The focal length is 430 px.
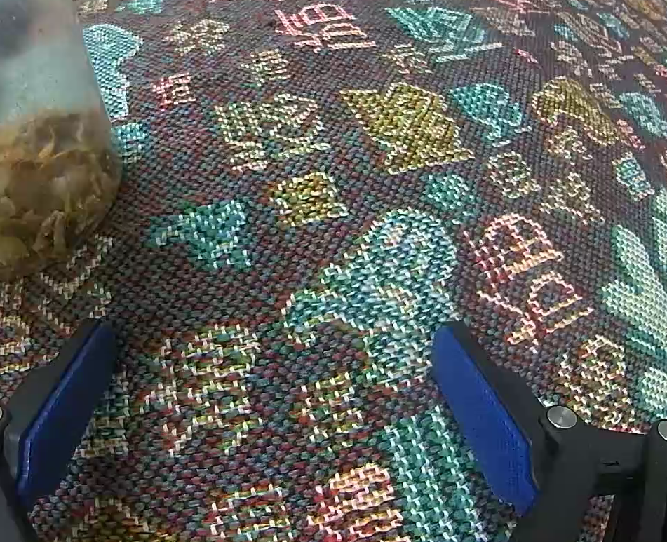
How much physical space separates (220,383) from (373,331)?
0.044 m

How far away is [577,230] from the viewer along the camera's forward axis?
14.7 cm

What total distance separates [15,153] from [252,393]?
91mm

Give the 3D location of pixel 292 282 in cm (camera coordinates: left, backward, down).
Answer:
(1.2, -12.6, 0.3)

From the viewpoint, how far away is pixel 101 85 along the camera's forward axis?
16.1 cm

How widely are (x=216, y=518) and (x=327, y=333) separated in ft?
0.192

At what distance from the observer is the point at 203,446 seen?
100 mm

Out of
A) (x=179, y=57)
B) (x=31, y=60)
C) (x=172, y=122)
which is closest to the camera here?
(x=31, y=60)

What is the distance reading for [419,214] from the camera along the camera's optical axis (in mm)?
143

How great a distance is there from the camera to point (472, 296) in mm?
130

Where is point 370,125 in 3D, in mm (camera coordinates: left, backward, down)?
(-15, -162, -56)

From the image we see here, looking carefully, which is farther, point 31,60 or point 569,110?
point 569,110

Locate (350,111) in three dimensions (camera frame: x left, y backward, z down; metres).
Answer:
(-0.008, -0.166, -0.064)

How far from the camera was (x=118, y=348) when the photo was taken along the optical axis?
4.30 inches

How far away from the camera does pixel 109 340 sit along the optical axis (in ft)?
0.333

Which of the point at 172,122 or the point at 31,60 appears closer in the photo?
the point at 31,60

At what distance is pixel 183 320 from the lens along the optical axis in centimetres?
11.6

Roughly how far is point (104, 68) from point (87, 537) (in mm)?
194

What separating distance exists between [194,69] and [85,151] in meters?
0.082

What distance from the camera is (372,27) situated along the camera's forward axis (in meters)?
0.201

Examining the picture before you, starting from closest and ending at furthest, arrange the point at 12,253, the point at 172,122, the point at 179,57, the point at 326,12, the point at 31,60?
the point at 31,60 < the point at 12,253 < the point at 172,122 < the point at 179,57 < the point at 326,12

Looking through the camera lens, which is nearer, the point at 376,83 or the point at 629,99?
the point at 376,83

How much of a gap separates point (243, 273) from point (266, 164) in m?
0.044
